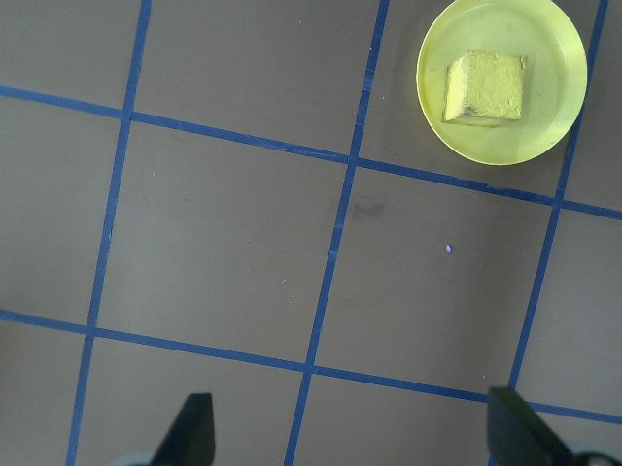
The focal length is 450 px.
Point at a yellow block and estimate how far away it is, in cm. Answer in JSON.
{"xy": [485, 87], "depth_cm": 42.6}
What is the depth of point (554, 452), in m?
0.11
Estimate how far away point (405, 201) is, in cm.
49.8
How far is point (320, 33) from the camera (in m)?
0.47
